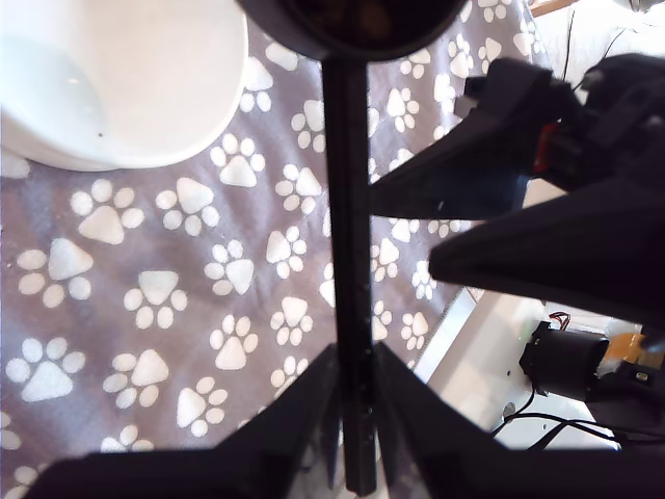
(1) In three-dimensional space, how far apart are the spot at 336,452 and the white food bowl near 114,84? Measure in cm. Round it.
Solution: 17
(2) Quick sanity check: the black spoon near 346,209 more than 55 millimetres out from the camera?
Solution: yes
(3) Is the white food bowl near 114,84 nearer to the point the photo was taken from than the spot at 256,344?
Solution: yes
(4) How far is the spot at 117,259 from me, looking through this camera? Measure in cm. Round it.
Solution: 24
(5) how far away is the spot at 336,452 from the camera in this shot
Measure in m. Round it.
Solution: 0.12
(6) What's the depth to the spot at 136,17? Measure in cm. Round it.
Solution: 20
